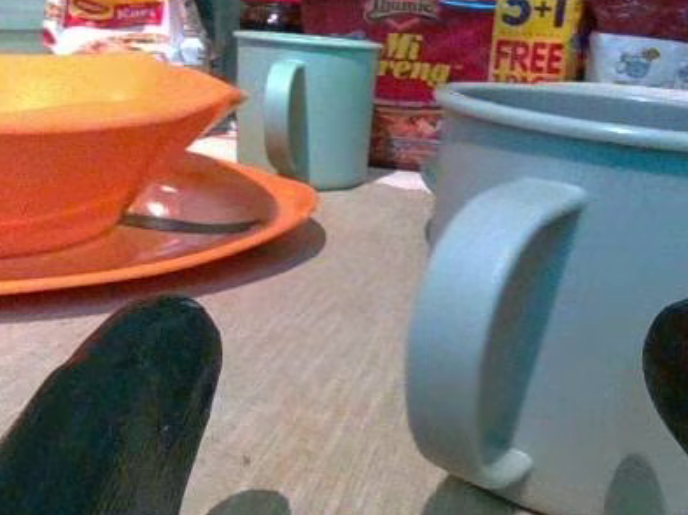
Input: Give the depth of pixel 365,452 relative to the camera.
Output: Along the camera's viewing axis, pixel 365,452 is 159mm out.
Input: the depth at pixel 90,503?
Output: From the lens, pixel 90,503 is about 61mm away.
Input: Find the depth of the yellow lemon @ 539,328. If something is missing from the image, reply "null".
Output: null
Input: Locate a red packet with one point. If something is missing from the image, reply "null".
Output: 449,34
